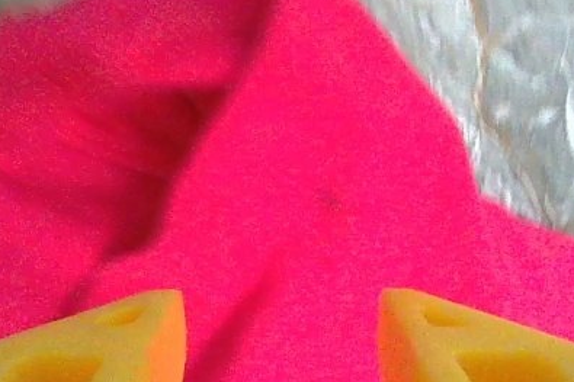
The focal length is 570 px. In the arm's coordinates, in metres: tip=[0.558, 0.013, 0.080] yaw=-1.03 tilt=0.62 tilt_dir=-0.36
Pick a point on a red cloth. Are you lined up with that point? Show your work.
Red cloth: pixel (215, 134)
Spot straight below the gripper: (174, 235)
Offset right in the image ≈ 0.011 m
Offset up in the image ≈ 0.024 m
Image right, in the arm's axes = (cos(yaw), sin(yaw)) = (cos(-1.03), sin(-1.03)) = (0.515, -0.857)
Image up, in the arm's axes = (-sin(yaw), cos(yaw)) = (0.857, 0.515)
Move = offset right × image right + offset up × image up = 0.011 × (0.515, -0.857) + 0.024 × (0.857, 0.515) = (0.026, 0.003) m
New position = tip + move = (0.558, 0.013) + (0.026, 0.003) = (0.584, 0.016) m
Distance to move = √(0.026² + 0.003²) = 0.026 m
Lined up (within 0.02 m)? 0.026 ≥ 0.02, so no
